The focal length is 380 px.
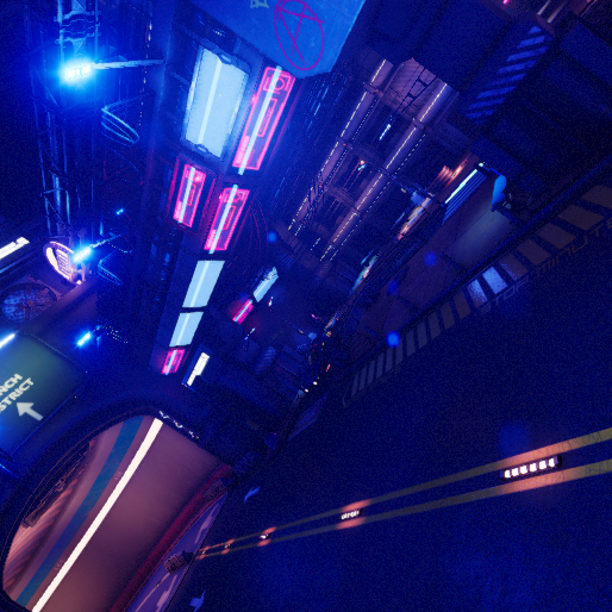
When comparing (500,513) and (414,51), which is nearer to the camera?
(500,513)

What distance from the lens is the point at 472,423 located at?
8.59 meters

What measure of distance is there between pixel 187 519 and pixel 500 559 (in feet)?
142

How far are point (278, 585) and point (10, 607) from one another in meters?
19.7

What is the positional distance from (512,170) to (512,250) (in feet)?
8.54

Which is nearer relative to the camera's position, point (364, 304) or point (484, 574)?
point (484, 574)

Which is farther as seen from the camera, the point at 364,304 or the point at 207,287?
the point at 364,304

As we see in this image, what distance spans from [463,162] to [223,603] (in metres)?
28.5

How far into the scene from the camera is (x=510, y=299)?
10.2m

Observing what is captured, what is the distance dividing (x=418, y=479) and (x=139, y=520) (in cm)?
4517

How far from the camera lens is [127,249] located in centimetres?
1904

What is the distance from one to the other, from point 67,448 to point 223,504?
1171 cm

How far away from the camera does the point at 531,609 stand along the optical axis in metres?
5.19

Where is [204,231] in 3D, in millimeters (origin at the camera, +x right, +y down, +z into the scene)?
(-4401, -3313, 16724)

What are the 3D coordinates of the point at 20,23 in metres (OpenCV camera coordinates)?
(-30.06, -30.04, 39.89)

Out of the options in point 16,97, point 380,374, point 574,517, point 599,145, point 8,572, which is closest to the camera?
point 574,517

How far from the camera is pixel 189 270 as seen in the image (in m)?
19.1

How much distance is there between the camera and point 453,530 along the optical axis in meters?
7.28

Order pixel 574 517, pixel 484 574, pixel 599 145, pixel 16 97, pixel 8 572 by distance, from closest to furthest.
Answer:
pixel 574 517 → pixel 484 574 → pixel 599 145 → pixel 8 572 → pixel 16 97

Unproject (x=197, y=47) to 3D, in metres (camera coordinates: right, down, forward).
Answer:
(-3.35, -8.07, 11.48)

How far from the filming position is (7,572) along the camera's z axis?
4004 cm

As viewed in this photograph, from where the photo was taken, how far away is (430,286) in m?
16.3

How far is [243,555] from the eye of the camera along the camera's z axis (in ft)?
59.7
